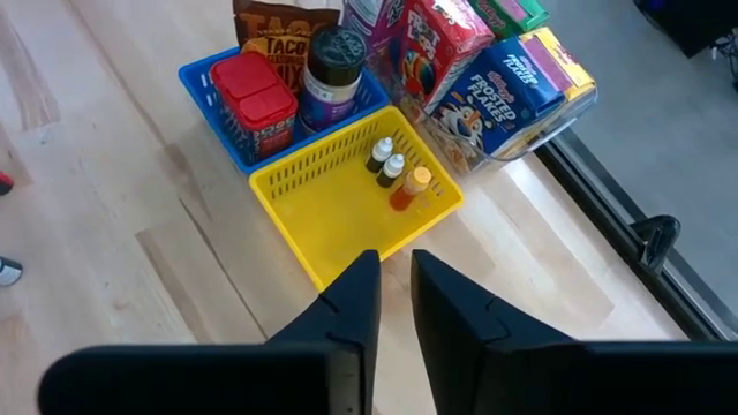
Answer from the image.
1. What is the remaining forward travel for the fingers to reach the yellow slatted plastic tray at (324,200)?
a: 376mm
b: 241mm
b
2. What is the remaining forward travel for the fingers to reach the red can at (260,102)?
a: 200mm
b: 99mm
a
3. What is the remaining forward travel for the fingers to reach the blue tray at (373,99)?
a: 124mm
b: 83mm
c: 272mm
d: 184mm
c
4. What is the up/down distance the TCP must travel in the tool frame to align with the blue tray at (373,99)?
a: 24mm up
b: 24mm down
a
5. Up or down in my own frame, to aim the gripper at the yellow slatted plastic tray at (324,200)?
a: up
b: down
b
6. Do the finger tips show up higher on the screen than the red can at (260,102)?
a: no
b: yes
a
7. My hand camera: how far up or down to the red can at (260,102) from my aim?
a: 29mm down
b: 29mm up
b
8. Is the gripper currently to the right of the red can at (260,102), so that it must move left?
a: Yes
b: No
a
